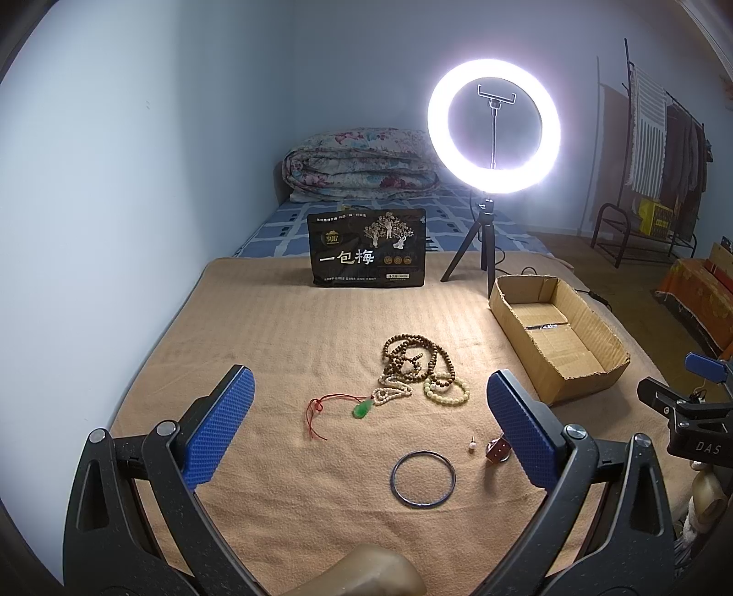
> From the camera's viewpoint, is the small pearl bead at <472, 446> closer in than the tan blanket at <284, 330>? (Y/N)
Y
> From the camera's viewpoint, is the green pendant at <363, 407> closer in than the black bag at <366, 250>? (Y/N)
Y
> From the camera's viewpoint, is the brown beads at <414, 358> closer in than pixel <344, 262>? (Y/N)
Y
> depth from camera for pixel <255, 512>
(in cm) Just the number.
21.3
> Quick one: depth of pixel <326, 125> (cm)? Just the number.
142.4
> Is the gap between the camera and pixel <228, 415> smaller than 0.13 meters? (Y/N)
Y
